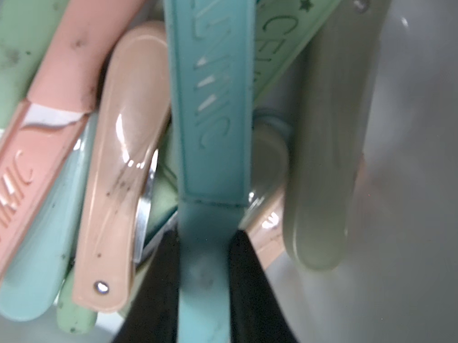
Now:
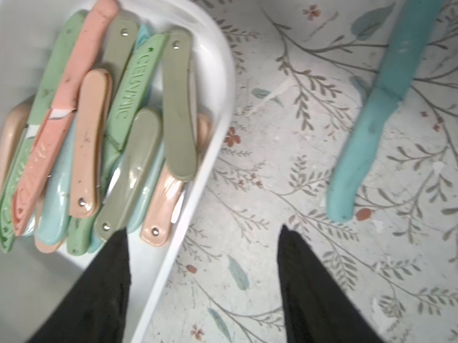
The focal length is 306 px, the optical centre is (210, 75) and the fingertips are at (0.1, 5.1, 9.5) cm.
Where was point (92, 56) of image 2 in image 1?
out of view
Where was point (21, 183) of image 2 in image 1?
out of view
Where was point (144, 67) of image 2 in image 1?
[277, 44]
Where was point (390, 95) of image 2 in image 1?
out of view
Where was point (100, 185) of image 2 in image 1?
[138, 258]
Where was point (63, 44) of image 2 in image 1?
out of view
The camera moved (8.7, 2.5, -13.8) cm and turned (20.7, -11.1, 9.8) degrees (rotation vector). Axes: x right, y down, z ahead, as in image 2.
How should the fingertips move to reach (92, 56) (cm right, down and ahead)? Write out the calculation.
Same point in image 1: out of view, so can't triangulate
Estimated depth ≈ 23.0 cm
Right of the camera = (x - centre x) * depth / focal length = (92 - 210) * 23.0 / 306 = -8.9 cm
Down from the camera = (y - centre y) * depth / focal length = (56 - 75) * 23.0 / 306 = -1.4 cm
Offset = (right, down, depth) - fingertips = (-8.9, -1.4, 23.0) - (0.1, 5.1, 9.5) = (-9.0, -6.5, 13.5) cm
Between the fingers? no
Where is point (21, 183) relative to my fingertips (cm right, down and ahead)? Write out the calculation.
Same point in image 1: out of view, so can't triangulate
Estimated depth ≈ 22.2 cm
Right of the camera ≈ -13.7 cm
Down from the camera ≈ 7.4 cm
Offset = (right, down, depth) - fingertips = (-13.7, 7.4, 22.2) - (0.1, 5.1, 9.5) = (-13.8, 2.3, 12.7) cm
Between the fingers? no
